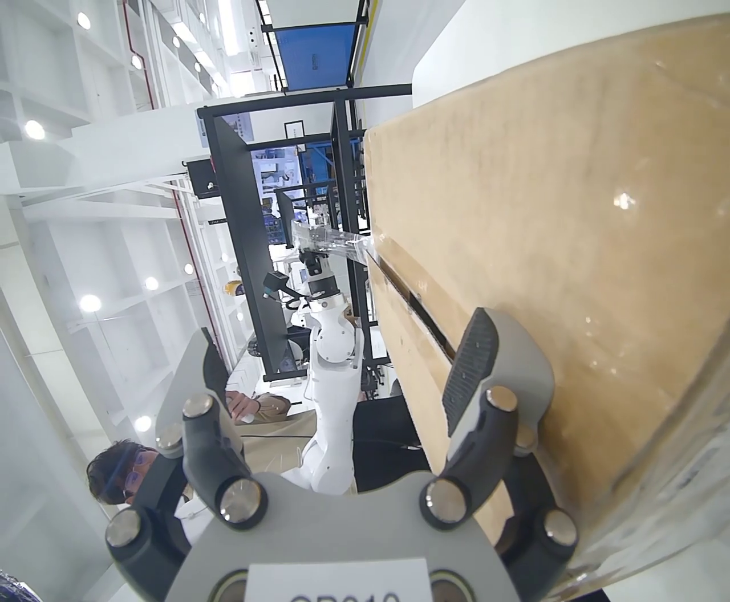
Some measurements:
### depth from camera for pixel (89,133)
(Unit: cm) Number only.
339

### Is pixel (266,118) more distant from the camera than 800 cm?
no

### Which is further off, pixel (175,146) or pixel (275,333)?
pixel (175,146)

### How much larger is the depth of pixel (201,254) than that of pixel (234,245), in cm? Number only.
463

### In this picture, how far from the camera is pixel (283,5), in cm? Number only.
235

